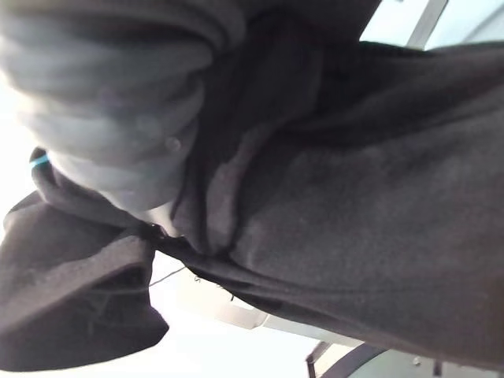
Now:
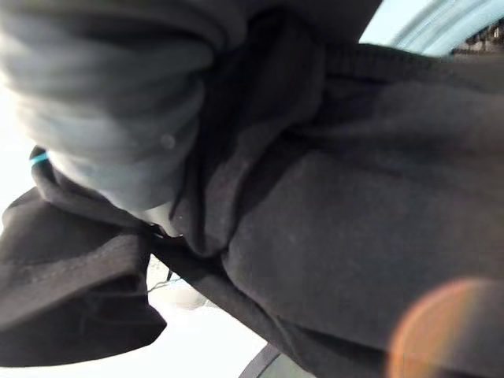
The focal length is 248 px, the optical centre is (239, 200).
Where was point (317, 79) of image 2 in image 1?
on the gripper
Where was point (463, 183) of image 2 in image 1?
out of view
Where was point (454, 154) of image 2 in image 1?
out of view
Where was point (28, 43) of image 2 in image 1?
on the gripper
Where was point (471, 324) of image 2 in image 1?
out of view
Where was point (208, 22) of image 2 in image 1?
on the gripper
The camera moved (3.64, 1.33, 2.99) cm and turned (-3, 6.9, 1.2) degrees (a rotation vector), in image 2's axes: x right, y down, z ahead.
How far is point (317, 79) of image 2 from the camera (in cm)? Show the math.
Match in image 1: it moves with the camera, so can't triangulate
Depth ~ 7.3 cm
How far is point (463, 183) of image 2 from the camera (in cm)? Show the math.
Match in image 1: out of view, so can't triangulate
Depth ~ 7.3 cm
